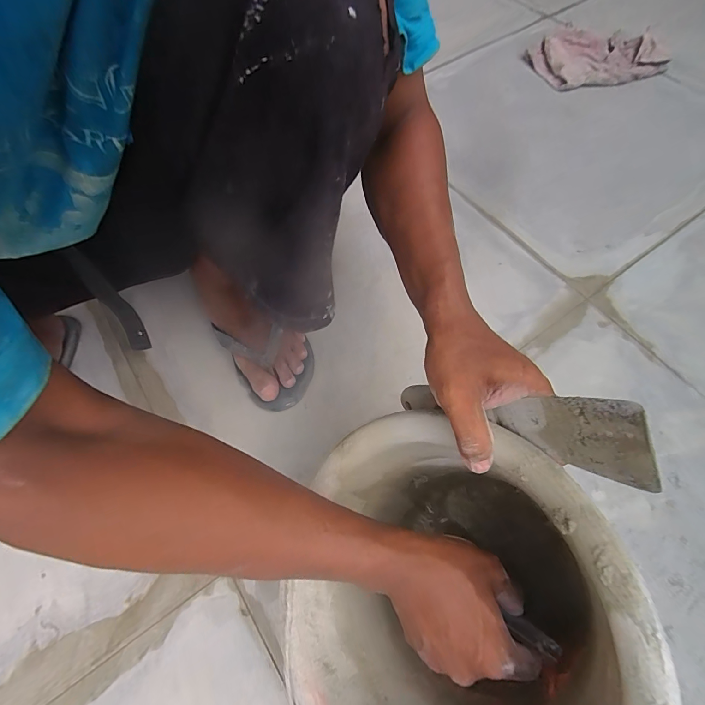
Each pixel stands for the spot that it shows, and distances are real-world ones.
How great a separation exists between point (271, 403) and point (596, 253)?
53.2 cm

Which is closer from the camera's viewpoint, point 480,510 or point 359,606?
point 359,606

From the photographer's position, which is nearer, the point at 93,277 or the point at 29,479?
the point at 29,479

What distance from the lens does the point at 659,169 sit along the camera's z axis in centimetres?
64.3

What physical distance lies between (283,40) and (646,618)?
12.29 inches

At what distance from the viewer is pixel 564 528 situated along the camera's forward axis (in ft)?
0.653

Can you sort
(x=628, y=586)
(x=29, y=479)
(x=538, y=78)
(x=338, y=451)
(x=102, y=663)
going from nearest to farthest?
(x=29, y=479) < (x=628, y=586) < (x=338, y=451) < (x=102, y=663) < (x=538, y=78)

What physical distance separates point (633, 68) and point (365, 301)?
0.777 metres

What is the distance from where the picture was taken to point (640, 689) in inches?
6.61

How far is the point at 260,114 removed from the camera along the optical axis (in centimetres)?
18.3

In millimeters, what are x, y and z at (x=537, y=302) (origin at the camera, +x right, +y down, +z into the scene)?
(277, -74, 541)

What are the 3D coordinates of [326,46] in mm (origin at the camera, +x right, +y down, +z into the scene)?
(-11, -136, 160)

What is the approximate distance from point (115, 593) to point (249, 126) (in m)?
0.463

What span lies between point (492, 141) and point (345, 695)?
799 millimetres

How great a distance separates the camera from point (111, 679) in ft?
1.158

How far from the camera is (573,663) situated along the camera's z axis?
0.276m

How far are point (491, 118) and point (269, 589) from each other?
848mm

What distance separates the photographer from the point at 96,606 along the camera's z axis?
377 mm

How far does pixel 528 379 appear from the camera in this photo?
0.221 meters

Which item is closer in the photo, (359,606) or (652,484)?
(652,484)

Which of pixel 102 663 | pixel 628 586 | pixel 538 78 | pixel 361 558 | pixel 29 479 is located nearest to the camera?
pixel 29 479

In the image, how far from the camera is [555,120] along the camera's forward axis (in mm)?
707

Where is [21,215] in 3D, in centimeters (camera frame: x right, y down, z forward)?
(-22.8, -9.4, 24.9)
